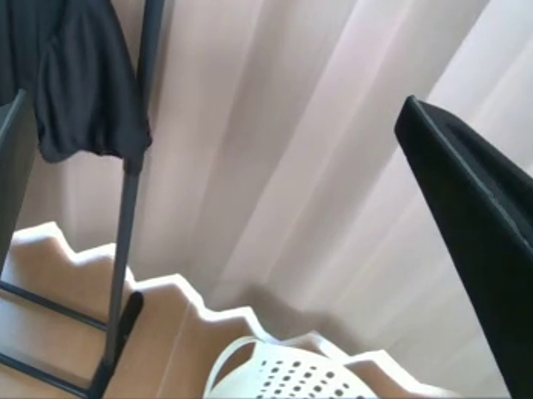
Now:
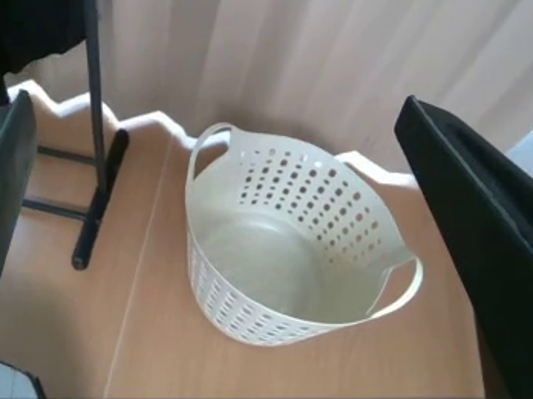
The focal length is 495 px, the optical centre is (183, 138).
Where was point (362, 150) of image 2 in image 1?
[391, 351]
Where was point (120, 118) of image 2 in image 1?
[137, 279]
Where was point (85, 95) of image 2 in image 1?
[108, 246]
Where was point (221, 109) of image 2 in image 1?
[245, 289]
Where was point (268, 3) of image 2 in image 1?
[310, 206]
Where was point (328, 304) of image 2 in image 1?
out of view
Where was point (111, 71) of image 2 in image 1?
[136, 234]
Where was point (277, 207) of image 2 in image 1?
out of view
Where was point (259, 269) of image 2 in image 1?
out of view
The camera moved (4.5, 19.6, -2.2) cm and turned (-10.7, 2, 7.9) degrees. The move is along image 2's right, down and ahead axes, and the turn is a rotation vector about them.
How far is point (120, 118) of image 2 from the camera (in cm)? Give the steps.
Same point in image 1: (137, 279)
Lens distortion: small
With the camera's turn undone = (137, 279) rotated by (10.7, -2, -7.9) degrees = (134, 190)
Parallax in y = 190 - 118 = 72 px
Pixels from centre = 190 - 138 = 52 px
Depth = (focal length * move down - pixels from centre * move ahead) / parallax = (495 * 19.6 - 52 * (-2.2)) / 72 = (9702 - (-114.4)) / 72 = 9816.4 / 72 = 136.3 cm
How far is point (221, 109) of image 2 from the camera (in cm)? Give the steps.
Same point in image 1: (245, 289)
Lens distortion: small
With the camera's turn undone = (245, 289) rotated by (10.7, -2, -7.9) degrees = (239, 184)
Parallax in y = 184 - 109 = 75 px
Pixels from centre = 184 - 138 = 46 px
Depth = (focal length * move down - pixels from centre * move ahead) / parallax = (495 * 19.6 - 46 * (-2.2)) / 75 = (9702 - (-101.2)) / 75 = 9803.2 / 75 = 130.7 cm
